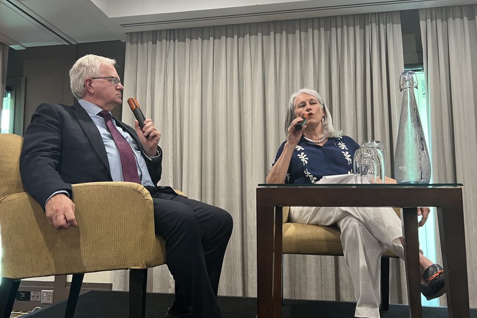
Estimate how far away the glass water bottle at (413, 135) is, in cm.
139.5
